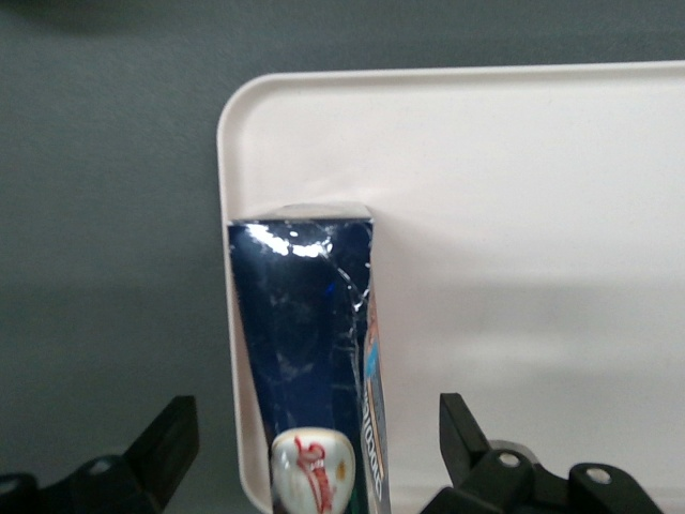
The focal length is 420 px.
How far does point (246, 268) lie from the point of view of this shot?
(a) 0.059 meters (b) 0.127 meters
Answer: (b) 0.127 meters
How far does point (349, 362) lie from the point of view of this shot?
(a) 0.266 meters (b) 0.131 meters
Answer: (b) 0.131 meters
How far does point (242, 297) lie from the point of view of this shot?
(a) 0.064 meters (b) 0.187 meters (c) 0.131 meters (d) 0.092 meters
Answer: (c) 0.131 meters
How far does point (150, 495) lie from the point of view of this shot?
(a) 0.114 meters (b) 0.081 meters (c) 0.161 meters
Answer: (a) 0.114 meters
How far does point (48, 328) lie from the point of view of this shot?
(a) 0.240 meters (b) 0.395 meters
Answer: (a) 0.240 meters
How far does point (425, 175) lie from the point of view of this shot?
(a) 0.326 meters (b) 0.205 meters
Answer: (b) 0.205 meters
